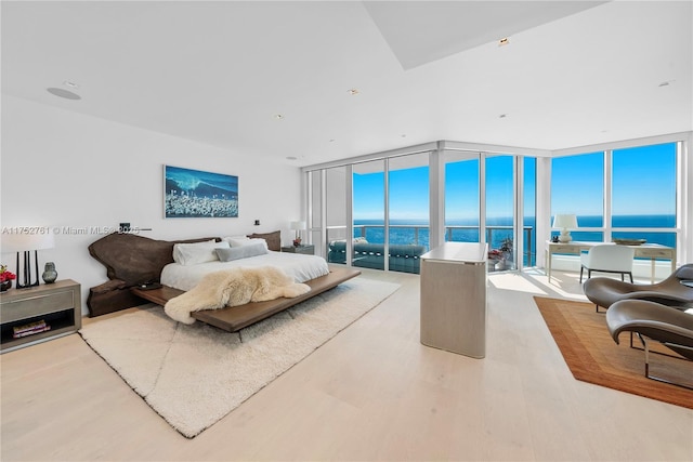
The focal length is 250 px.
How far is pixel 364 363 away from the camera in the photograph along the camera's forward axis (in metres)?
2.17

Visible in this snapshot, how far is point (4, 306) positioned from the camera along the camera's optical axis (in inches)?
92.7

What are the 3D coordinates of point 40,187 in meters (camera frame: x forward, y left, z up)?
(2.95, 3.57, 0.51)

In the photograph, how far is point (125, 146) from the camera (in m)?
3.63

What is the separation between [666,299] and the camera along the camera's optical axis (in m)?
2.53

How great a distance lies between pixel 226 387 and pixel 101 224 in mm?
3195

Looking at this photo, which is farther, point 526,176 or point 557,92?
point 526,176

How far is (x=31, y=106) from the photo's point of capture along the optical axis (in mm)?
2893

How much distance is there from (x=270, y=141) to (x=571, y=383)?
15.9 feet

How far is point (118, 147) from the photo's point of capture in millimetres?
3566

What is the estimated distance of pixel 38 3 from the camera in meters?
1.61

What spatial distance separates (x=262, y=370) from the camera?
203 cm

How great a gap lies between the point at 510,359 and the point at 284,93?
3.45m

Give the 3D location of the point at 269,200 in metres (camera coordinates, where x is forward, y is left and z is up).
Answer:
(5.92, 1.82, 0.71)

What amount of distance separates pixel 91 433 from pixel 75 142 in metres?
3.47

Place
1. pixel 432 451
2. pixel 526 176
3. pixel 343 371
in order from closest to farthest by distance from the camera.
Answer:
pixel 432 451 < pixel 343 371 < pixel 526 176

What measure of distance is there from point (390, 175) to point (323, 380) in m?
4.53

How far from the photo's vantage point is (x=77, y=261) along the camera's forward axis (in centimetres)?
325

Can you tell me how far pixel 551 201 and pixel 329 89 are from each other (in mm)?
5635

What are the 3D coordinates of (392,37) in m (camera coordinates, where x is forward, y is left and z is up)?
(1.82, -0.33, 1.40)

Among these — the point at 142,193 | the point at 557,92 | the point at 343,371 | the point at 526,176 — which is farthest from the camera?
the point at 526,176

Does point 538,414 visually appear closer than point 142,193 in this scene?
Yes

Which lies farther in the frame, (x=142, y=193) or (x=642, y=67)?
(x=142, y=193)
